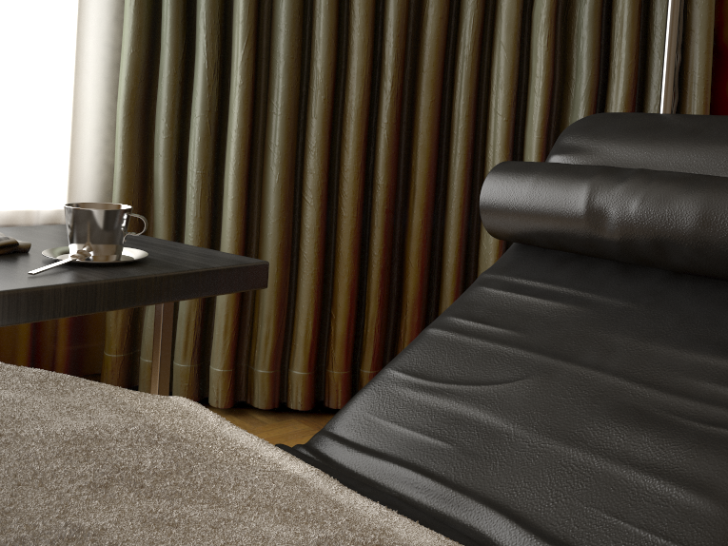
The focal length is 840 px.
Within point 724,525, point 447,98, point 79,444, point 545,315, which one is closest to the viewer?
point 79,444

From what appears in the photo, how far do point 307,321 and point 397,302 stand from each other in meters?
0.27

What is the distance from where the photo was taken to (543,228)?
1244 mm

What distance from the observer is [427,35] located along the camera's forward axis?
2096 mm

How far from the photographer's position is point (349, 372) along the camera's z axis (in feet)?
7.30

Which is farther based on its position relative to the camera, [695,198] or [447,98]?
[447,98]

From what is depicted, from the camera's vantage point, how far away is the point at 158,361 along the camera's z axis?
5.11 ft

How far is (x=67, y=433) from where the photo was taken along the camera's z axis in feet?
2.11

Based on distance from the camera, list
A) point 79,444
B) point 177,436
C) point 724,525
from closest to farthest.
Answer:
point 79,444, point 177,436, point 724,525

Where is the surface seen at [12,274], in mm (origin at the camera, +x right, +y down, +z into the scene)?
(-458, 0, 1119)

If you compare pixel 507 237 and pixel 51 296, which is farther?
pixel 507 237

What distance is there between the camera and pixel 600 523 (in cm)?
89

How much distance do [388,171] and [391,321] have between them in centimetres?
42

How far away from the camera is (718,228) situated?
1037 mm

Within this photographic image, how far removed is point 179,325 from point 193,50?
71cm

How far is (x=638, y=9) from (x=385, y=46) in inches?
25.1

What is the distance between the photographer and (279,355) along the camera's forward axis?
7.18 feet

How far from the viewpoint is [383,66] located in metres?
2.10

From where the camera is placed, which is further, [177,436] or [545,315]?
[545,315]

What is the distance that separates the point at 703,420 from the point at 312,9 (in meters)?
1.49

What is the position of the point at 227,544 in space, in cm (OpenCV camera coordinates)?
(-8, 15, 50)

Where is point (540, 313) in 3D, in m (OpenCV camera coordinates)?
(0.25, 0.06, 1.21)

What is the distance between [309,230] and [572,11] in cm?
87
